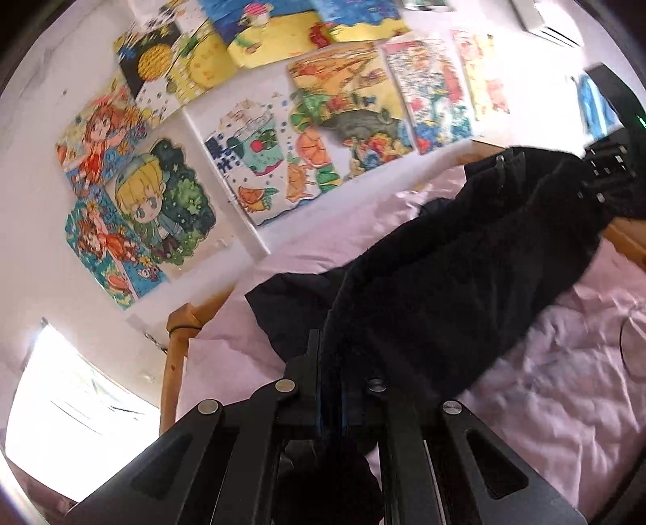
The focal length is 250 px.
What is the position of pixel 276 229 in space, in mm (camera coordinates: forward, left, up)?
(625, 123, 106)

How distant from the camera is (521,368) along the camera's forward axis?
22.7cm

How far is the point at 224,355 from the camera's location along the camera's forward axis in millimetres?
404

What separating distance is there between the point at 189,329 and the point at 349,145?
0.64 meters

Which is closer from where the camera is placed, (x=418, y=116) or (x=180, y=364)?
(x=180, y=364)

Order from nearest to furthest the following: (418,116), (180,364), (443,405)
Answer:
1. (443,405)
2. (180,364)
3. (418,116)

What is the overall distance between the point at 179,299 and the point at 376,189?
646 millimetres

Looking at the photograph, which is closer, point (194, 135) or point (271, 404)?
point (271, 404)

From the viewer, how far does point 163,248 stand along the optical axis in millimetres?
547

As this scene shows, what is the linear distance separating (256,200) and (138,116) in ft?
1.26

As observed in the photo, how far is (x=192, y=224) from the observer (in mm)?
546

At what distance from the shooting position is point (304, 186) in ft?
1.92

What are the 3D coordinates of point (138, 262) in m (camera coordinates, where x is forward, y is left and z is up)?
(0.538, 0.510, 0.023)

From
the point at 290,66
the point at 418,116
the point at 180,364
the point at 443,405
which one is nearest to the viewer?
the point at 443,405

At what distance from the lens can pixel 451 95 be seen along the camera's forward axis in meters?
0.55

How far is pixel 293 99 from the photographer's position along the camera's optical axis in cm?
47.7

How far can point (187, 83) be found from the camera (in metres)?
0.36

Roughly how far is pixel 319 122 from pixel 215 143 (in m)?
0.25

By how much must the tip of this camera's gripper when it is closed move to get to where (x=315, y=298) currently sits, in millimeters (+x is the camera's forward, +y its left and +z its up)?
(273, 14, -10)

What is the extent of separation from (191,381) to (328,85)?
707 millimetres

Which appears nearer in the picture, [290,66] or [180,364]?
[290,66]

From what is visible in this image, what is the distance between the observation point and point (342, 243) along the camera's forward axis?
21.19 inches

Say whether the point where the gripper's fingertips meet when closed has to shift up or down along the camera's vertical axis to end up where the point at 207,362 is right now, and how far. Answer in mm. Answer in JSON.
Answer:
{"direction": "down", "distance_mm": 136}

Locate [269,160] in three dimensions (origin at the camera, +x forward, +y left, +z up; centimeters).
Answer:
(53.3, 12.9, 25.9)

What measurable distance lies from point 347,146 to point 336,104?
11.6 centimetres

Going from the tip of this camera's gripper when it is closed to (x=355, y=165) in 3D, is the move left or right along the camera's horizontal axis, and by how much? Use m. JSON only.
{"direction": "right", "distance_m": 0.084}

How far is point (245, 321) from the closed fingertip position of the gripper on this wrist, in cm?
36.2
